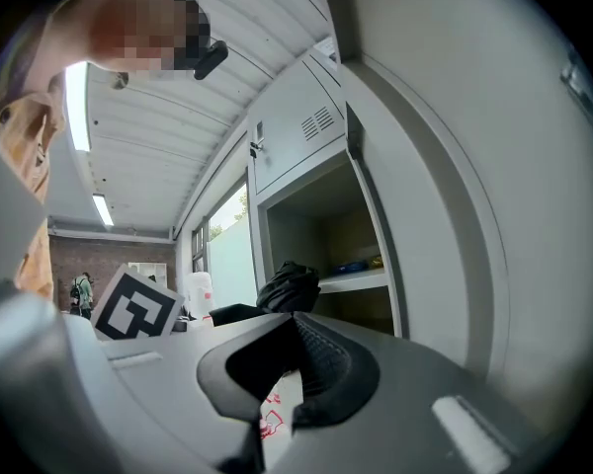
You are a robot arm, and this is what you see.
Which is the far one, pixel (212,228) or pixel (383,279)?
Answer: pixel (212,228)
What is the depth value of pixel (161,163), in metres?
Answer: 1.525 m
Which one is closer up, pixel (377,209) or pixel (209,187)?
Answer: pixel (377,209)
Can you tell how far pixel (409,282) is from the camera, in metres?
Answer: 0.146 m
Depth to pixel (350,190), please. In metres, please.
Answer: 0.395 m
